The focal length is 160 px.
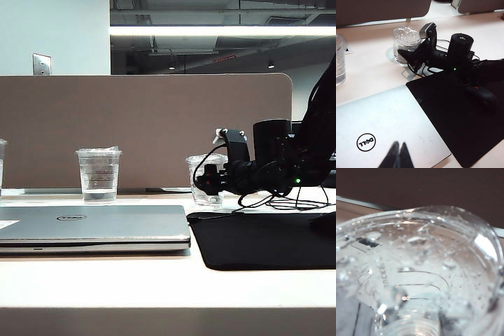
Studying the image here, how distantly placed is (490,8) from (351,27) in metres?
0.858

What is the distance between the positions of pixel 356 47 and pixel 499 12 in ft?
3.347

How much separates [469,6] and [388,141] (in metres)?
0.866

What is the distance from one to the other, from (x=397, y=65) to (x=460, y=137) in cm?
30.6

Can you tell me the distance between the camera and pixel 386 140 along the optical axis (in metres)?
0.361

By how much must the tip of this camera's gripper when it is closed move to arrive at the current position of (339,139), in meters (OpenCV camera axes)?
(-0.161, 0.082, 0.245)

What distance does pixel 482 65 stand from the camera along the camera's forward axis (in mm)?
429

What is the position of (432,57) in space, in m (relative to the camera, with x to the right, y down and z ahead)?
(0.040, -0.084, 0.497)

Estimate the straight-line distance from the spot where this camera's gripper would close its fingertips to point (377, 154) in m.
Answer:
0.280

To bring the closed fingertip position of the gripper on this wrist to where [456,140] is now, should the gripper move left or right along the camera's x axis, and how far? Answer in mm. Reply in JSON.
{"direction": "right", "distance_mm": 106}

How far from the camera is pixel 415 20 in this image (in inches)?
31.46

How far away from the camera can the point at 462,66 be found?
1.534ft

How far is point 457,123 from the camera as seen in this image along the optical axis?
44.9cm

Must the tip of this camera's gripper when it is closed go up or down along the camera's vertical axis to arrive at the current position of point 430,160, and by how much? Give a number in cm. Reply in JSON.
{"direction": "down", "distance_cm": 13.2}

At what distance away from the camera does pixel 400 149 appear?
35.6 cm

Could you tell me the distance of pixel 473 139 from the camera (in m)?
0.428

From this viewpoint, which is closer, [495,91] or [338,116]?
[338,116]

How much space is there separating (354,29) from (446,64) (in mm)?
406

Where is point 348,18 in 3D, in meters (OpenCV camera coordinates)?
(-0.273, -0.247, 0.600)

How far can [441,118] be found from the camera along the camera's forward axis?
0.448 m

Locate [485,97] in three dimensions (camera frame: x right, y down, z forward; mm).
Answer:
(202, 42, 502)

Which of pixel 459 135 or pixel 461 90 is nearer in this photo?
pixel 459 135

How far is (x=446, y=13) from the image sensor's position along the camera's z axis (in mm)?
926

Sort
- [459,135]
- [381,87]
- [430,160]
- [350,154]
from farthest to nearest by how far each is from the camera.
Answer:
[381,87], [459,135], [430,160], [350,154]

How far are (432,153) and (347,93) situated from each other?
27.7cm

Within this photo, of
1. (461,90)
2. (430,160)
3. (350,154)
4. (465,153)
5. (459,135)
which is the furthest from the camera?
(461,90)

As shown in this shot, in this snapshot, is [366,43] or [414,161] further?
[366,43]
